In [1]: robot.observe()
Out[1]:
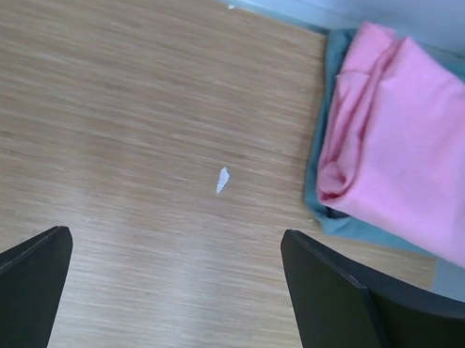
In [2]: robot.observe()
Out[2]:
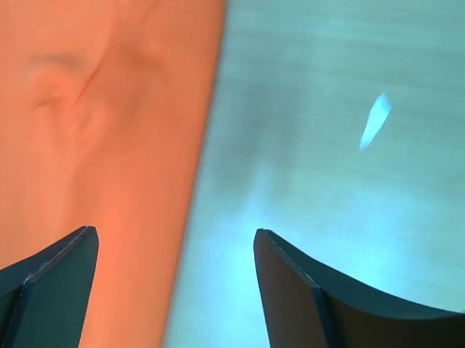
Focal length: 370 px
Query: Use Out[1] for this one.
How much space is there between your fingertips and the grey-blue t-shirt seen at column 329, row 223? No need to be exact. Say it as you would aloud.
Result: two hundred ninety-nine millimetres
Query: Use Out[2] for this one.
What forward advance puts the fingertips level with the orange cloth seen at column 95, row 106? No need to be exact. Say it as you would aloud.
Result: one hundred sixty millimetres
